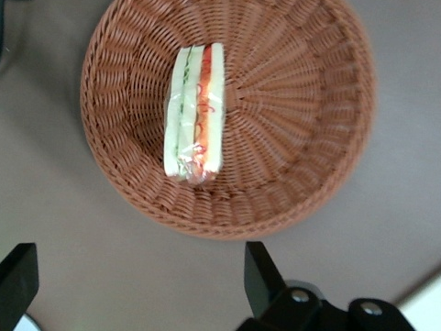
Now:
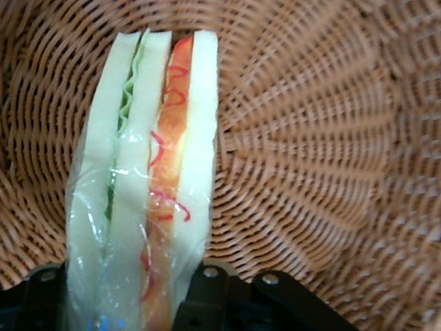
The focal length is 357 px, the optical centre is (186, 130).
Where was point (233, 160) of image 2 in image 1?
[242, 102]
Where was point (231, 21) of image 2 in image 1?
[235, 36]
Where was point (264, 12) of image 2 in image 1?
[250, 31]
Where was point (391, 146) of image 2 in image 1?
[320, 90]
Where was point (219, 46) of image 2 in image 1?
[229, 49]
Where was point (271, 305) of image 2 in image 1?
on the gripper
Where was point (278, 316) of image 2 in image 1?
on the gripper
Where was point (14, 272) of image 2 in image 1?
on the gripper
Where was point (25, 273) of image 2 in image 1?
on the gripper
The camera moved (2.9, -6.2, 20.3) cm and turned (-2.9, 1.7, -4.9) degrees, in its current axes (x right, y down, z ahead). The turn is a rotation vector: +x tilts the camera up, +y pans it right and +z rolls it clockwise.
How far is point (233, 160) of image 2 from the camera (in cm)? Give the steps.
In image 1: (242, 102)
Lens distortion: small
Without the rotation = (242, 102) rotated by (2.9, -1.7, 4.9) degrees = (234, 88)
Disparity in y = 88 − 160 = -72 px
Pixels from centre = 88 − 130 = -42 px
Depth = (focal length × move down − pixels from centre × move ahead) / disparity = (357 × (-6.2) − (-42) × 20.3) / (-72) = (-2213.4 − (-852.6)) / (-72) = -1360.8 / (-72) = 18.9 cm
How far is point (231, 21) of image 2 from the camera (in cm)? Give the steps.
In image 1: (235, 36)
Lens distortion: small
Without the rotation = (235, 36) rotated by (2.9, -1.7, 4.9) degrees = (234, 21)
Disparity in x = 234 − 231 = 3 px, too small to triangulate
Depth ≈ 18.6 cm
